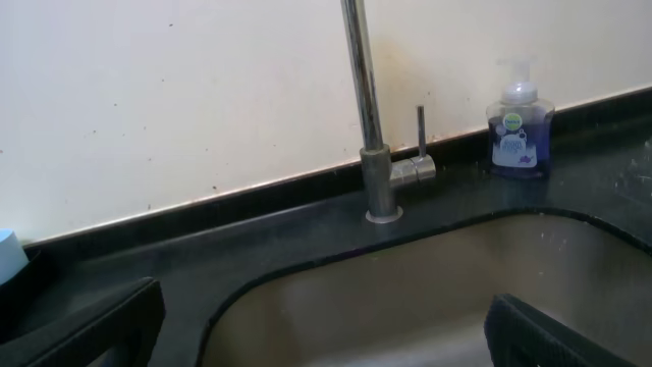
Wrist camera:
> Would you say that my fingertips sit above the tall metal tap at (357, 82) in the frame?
No.
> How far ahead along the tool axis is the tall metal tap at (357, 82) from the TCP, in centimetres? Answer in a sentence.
The approach-axis offset between the TCP and the tall metal tap at (357, 82) is 32.8 centimetres.
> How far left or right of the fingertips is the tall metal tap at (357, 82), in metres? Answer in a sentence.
The side offset from the fingertips to the tall metal tap at (357, 82) works out to 0.031 metres right.
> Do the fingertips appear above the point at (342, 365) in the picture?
Yes.
